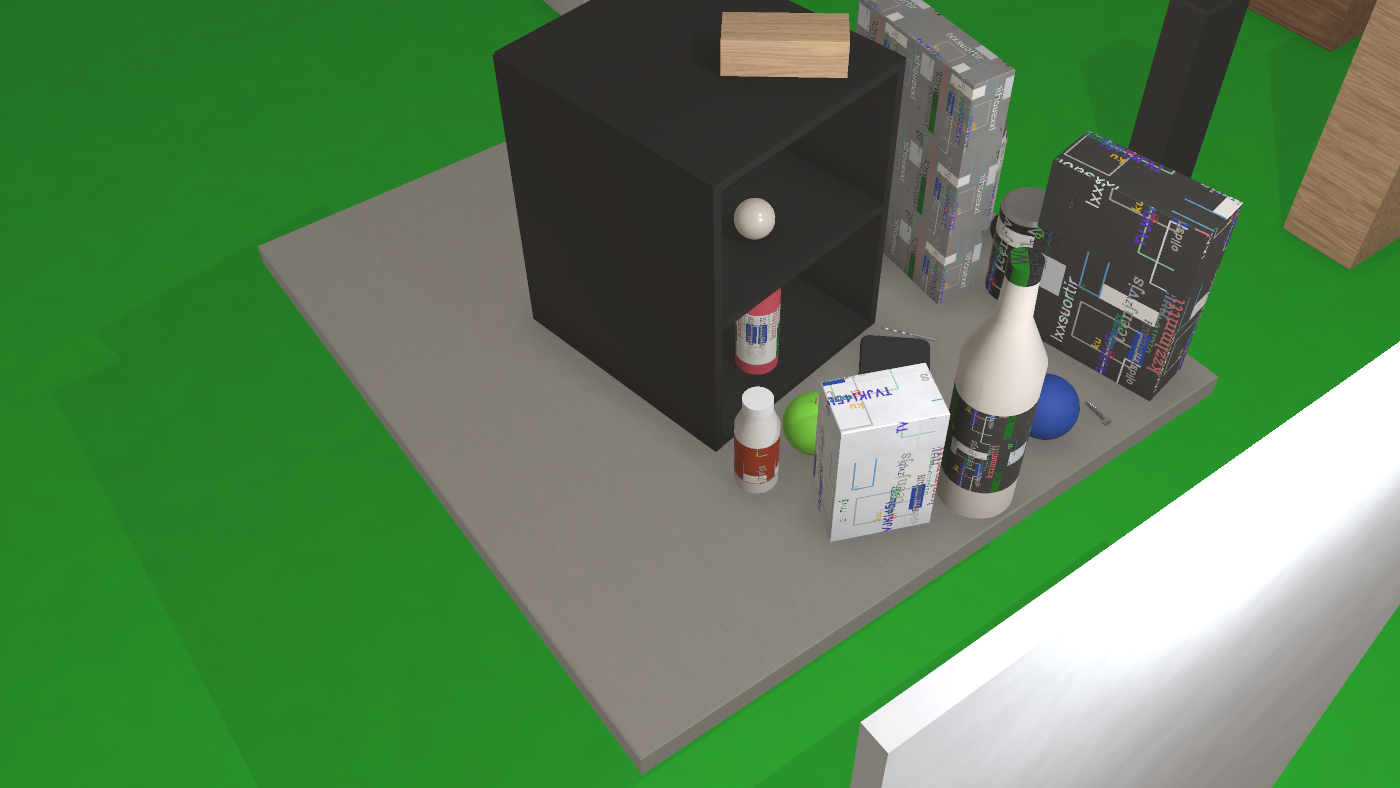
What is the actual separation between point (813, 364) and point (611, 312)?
228mm

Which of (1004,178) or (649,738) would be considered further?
(1004,178)

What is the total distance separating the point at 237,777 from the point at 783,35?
1312 millimetres

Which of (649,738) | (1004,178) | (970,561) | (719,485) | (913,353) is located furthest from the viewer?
(1004,178)

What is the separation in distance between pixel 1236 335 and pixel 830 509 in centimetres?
146.5

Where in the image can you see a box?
[878,450]

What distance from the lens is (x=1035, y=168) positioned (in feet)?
8.90

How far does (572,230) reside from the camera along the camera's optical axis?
1.27 metres

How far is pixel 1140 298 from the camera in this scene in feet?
4.20

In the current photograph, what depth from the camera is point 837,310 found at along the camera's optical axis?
143.4 centimetres

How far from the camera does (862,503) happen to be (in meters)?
1.20

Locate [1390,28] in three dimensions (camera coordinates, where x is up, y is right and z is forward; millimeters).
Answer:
(619, 1169, 2199)

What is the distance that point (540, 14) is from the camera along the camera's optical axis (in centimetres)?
313.8

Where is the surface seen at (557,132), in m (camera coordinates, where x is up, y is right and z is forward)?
(0.239, -0.130, 1.189)

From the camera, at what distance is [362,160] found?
276.5 cm

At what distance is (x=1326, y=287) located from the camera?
2.46 meters

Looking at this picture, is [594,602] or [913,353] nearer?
[594,602]

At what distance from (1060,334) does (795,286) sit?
0.29 meters
